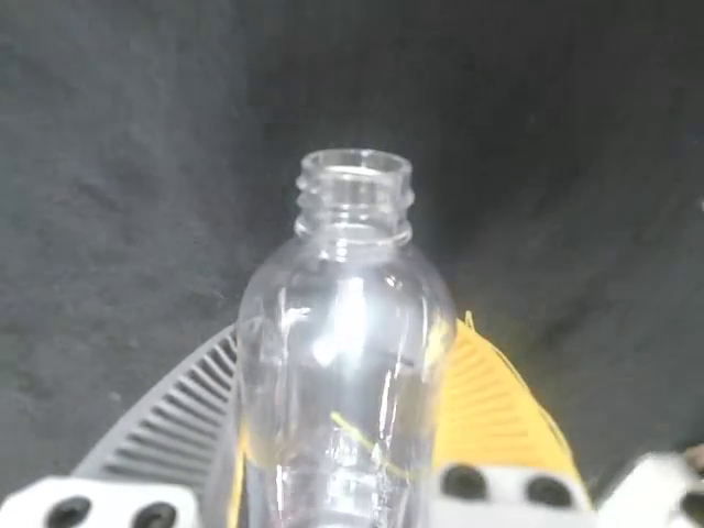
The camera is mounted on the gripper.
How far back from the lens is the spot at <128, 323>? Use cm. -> I'd say 14.7 cm.
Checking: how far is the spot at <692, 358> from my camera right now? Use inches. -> Roughly 6.8 in from the viewpoint.
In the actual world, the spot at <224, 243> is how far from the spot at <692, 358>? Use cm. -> Approximately 16.3 cm.
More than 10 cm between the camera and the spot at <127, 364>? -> yes
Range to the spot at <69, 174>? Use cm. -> 12.5 cm from the camera.
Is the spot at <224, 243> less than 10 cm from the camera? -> no
